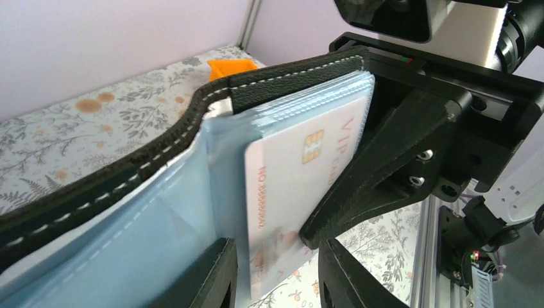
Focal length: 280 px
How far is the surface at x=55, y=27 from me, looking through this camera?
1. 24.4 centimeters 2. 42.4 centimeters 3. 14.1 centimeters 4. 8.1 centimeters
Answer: 2. 42.4 centimeters
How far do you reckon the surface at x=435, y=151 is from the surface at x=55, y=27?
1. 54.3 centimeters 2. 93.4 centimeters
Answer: 1. 54.3 centimeters
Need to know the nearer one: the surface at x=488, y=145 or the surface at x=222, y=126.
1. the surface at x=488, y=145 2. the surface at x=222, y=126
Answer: 2. the surface at x=222, y=126
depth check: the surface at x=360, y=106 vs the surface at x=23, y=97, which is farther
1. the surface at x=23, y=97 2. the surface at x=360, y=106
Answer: 1. the surface at x=23, y=97
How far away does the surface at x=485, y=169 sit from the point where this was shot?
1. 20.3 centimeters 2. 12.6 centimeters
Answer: 2. 12.6 centimeters
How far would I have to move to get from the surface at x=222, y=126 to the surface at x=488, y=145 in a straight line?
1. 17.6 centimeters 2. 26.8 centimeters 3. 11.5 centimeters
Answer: 3. 11.5 centimeters
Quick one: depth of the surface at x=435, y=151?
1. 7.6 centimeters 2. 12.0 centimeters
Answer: 2. 12.0 centimeters
